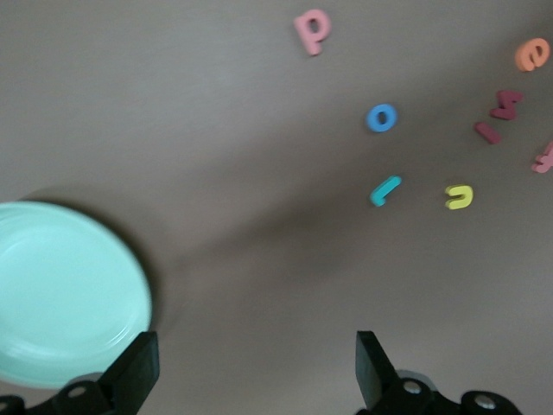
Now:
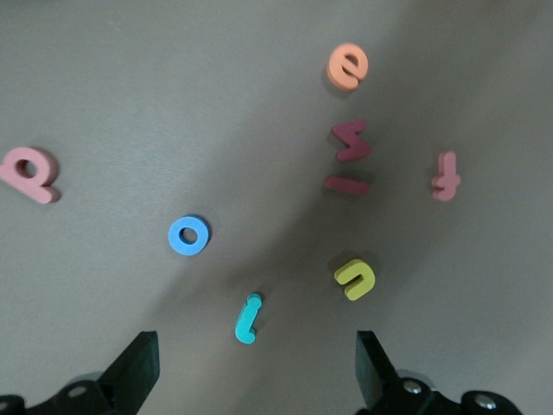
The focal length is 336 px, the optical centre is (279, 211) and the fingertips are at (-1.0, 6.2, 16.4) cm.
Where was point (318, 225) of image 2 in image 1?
[456, 150]
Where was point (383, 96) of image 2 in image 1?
[541, 85]
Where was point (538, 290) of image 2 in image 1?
out of view
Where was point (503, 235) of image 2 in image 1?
out of view
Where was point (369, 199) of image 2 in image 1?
[494, 149]
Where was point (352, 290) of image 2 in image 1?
[453, 202]
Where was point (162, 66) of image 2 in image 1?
out of view
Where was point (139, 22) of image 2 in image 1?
out of view
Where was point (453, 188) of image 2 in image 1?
[548, 166]
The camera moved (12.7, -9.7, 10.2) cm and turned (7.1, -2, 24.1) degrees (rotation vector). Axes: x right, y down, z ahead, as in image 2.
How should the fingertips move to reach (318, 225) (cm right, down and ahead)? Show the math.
In image 1: (456, 150)
Lens distortion: small
Corrected for the turn = (456, 150) rotated by (-7.1, 2, -24.1) degrees = (434, 122)
Parallax in x = 434 − 318 = 116 px
Pixels from centre = 434 − 279 = 155 px
Depth = (focal length × move right − pixels from centre × move ahead) / parallax = (336 × 12.7 − 155 × 10.2) / 116 = (4267.2 − 1581) / 116 = 2686.2 / 116 = 23.2 cm
Right of the camera = (x − centre x) × depth / focal length = (318 − 279) × 23.2 / 336 = 2.7 cm
Down from the camera = (y − centre y) × depth / focal length = (225 − 211) × 23.2 / 336 = 1.0 cm
Offset = (right, down, depth) − fingertips = (2.7, 1.0, 23.2) − (-1.0, 6.2, 16.4) = (3.7, -5.2, 6.8) cm
Between the fingers? no
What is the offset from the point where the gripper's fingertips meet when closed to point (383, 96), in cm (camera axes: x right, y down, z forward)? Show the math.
In image 1: (541, 85)
Lens distortion: small
Corrected for the turn = (541, 85) rotated by (-7.1, 2, -24.1) degrees = (480, 33)
Parallax in x = 480 − 383 = 97 px
Pixels from centre = 480 − 279 = 201 px
Depth = (focal length × move right − pixels from centre × move ahead) / parallax = (336 × 12.7 − 201 × 10.2) / 97 = (4267.2 − 2050.2) / 97 = 2217 / 97 = 22.9 cm
Right of the camera = (x − centre x) × depth / focal length = (383 − 279) × 22.9 / 336 = 7.1 cm
Down from the camera = (y − centre y) × depth / focal length = (96 − 211) × 22.9 / 336 = -7.8 cm
Offset = (right, down, depth) − fingertips = (7.1, -7.8, 22.9) − (-1.0, 6.2, 16.4) = (8.1, -14.0, 6.5) cm
Between the fingers? no
